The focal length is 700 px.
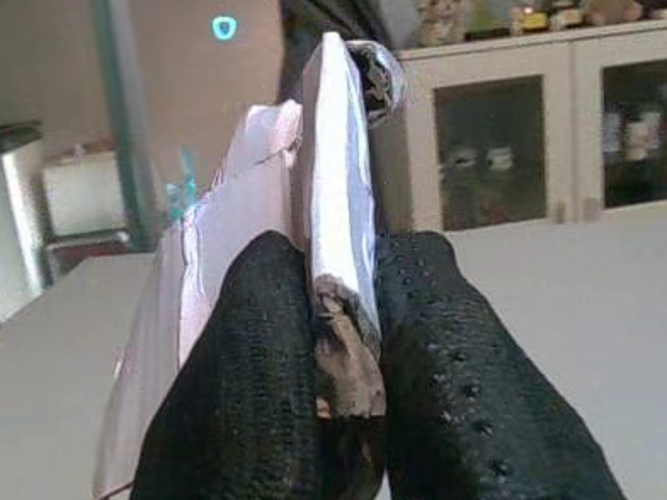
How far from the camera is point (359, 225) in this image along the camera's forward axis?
0.087m

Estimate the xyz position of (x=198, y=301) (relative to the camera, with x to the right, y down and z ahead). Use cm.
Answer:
(-2.5, 0.9, 12.9)

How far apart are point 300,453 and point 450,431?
13mm

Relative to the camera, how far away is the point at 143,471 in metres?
0.065

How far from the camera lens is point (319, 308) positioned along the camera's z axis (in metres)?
0.076

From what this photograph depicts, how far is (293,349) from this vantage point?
6.9 cm

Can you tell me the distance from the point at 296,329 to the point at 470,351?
0.017 metres

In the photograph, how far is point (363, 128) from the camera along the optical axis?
11.4 centimetres

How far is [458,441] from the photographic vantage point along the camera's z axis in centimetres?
6.2

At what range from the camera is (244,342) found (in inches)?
2.69

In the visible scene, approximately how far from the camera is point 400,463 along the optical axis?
0.227 feet

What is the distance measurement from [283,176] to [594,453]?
75 mm

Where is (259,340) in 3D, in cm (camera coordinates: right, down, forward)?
(-0.7, 0.9, 6.9)

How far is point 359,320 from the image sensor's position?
76 mm

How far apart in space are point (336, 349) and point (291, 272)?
0.034 feet

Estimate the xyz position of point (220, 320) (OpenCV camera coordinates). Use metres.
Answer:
(-0.012, 0.007, 0.073)

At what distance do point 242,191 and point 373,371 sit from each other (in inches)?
2.62
